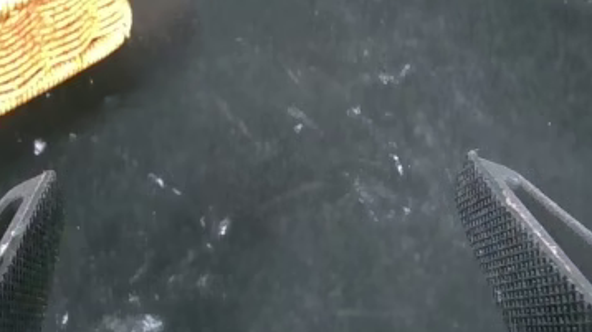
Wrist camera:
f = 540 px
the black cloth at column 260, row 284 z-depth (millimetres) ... 230
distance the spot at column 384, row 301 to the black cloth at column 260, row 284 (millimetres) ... 58
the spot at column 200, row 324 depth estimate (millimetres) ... 213
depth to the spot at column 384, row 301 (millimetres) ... 246
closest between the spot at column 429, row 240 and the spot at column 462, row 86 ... spot at column 429, row 240
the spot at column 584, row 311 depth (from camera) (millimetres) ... 85
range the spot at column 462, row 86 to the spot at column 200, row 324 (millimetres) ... 205
